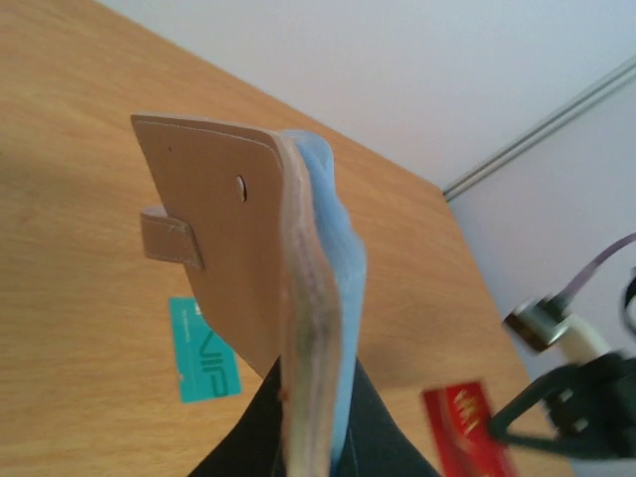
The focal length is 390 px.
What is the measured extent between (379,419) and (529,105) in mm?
880

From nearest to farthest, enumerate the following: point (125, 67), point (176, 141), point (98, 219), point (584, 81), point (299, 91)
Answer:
point (176, 141) → point (98, 219) → point (125, 67) → point (299, 91) → point (584, 81)

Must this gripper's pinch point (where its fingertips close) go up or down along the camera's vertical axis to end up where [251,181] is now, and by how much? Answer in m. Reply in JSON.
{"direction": "up", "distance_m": 0.048}

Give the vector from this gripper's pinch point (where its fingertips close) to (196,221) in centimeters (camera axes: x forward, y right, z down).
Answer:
(5.6, -4.7, -3.9)

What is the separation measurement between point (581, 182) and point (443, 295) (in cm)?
38.4

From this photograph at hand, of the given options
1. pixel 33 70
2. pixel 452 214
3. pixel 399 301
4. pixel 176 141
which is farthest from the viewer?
pixel 452 214

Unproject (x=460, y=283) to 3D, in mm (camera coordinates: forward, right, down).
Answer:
(733, 275, 91)

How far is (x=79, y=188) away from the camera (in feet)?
1.052

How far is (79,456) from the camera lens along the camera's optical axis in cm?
23.0

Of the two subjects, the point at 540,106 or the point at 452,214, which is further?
the point at 452,214

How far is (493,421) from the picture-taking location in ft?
0.982

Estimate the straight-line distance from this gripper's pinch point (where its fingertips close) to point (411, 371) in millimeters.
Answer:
435

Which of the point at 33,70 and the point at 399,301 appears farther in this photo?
the point at 399,301

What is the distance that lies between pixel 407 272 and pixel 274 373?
1.836 ft

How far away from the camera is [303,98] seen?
0.653m

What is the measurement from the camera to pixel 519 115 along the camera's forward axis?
0.797 meters

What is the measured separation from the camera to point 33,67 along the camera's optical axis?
0.353 meters

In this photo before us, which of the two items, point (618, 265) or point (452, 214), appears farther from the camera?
point (452, 214)

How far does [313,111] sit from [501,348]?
0.543 m

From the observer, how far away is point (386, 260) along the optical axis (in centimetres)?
59.1

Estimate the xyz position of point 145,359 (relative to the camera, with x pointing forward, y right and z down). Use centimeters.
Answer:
(28.4, -12.4, 9.1)

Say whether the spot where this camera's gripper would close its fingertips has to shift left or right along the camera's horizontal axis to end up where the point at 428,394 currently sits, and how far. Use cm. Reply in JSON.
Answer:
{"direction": "right", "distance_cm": 9.1}

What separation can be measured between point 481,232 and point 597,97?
34.2cm

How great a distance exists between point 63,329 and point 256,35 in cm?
45.5

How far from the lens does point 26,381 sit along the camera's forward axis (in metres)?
0.231

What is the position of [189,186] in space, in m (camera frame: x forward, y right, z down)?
(0.142, -0.046, -0.018)

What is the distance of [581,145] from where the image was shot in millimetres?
774
